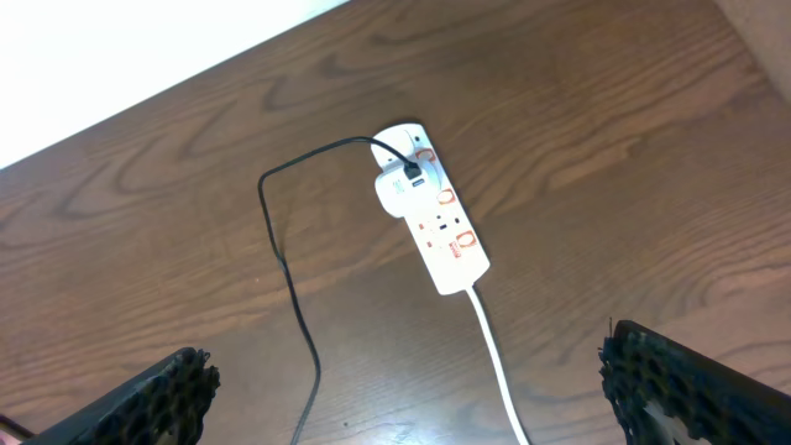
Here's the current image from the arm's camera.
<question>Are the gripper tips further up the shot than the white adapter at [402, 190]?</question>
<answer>nope</answer>
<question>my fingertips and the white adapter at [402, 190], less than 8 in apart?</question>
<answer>nope</answer>
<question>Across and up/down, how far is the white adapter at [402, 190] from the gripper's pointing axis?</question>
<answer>right 0.4 in; down 3.3 in</answer>
